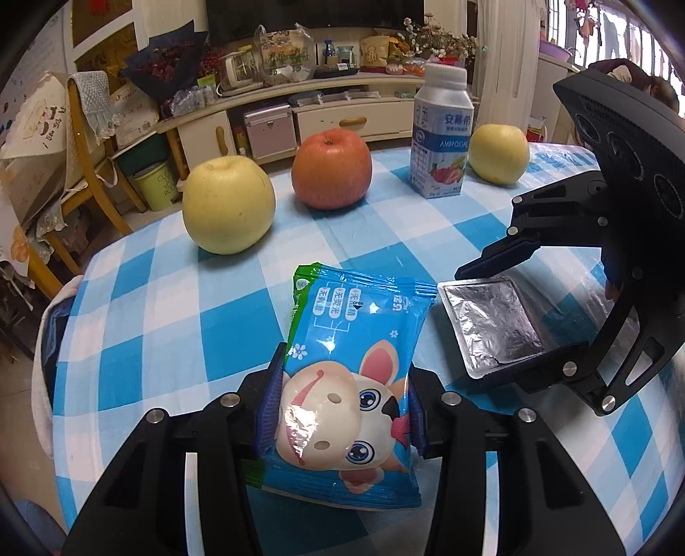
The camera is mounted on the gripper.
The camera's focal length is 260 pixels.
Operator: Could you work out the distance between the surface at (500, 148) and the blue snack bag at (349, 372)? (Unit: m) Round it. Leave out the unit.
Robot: 0.28
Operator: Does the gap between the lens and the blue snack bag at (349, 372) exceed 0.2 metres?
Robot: No.
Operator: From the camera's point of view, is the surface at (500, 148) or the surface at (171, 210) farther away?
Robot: surface at (171, 210)
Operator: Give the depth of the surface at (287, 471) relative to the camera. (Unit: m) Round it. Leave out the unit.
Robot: 0.08
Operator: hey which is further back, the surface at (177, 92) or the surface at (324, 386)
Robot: surface at (177, 92)
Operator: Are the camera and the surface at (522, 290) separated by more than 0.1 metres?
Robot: Yes.
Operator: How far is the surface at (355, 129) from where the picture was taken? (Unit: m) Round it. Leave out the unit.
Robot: 1.17
